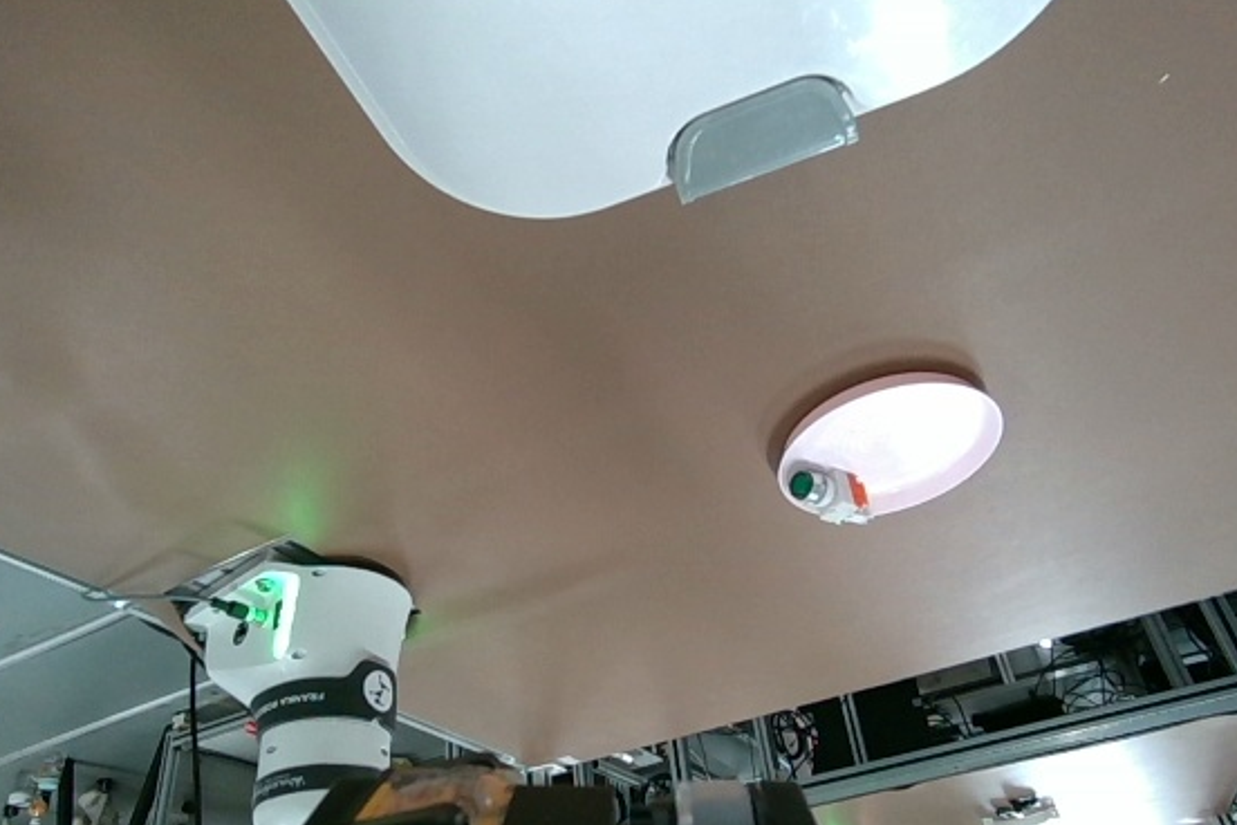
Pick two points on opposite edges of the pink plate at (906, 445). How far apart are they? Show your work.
True size ~ 17.7 cm
Opposite edges: (778, 472), (1000, 417)
Size in the image = sqrt((1000 - 778)**2 + (472 - 417)**2) = 229 px
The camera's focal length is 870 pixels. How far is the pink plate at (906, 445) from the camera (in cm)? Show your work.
Depth = focal length * true size / size in the image = 870 * 17.7 / 229 = 67.2 cm
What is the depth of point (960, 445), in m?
0.710
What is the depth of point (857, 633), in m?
1.030
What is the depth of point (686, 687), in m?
1.116
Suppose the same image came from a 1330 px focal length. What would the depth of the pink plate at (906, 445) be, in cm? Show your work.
Depth = focal length * true size / size in the image = 1330 * 17.7 / 229 = 102.8 cm
